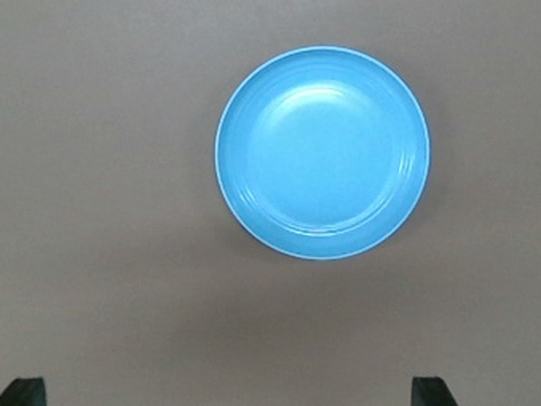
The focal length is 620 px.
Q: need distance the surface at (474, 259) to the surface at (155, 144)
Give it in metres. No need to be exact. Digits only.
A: 0.33
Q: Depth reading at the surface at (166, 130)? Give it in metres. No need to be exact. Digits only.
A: 0.59
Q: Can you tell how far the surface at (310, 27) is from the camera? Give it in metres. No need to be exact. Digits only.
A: 0.57
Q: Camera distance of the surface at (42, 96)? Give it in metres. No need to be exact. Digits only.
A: 0.58
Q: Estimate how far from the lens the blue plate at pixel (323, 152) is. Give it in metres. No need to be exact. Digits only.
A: 0.59
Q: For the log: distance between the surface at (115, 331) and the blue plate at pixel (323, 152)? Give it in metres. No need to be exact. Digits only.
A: 0.27
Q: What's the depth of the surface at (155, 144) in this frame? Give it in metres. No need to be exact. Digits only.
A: 0.59
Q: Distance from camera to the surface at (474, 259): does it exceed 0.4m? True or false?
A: True.
